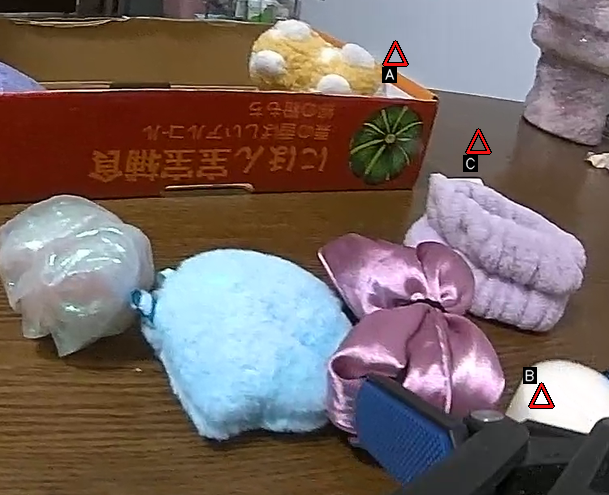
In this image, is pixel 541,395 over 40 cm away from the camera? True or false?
False
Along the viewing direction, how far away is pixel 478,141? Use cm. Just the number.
57.8
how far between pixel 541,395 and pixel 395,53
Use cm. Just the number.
137.1
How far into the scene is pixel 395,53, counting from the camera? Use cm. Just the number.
146.7
